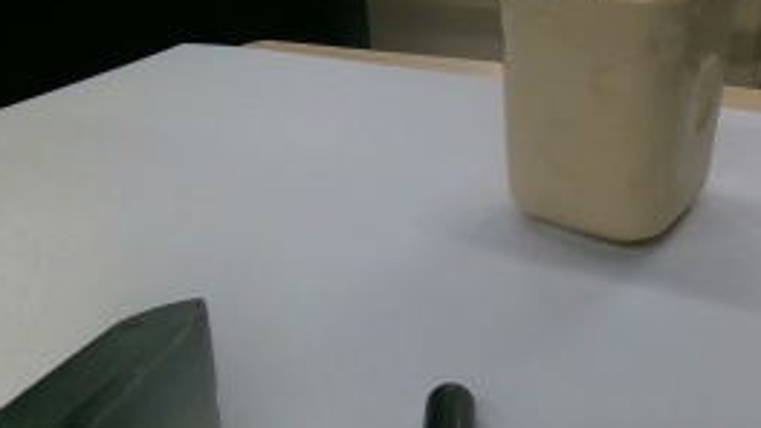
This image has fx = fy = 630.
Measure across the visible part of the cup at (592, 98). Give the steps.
Actual size ≈ 9.6 cm
Endpoints: (504, 98), (721, 98)
Size in the image = 721 - 504 = 217 px
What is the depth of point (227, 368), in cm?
24.5
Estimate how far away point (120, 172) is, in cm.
41.0
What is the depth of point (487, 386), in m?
0.224
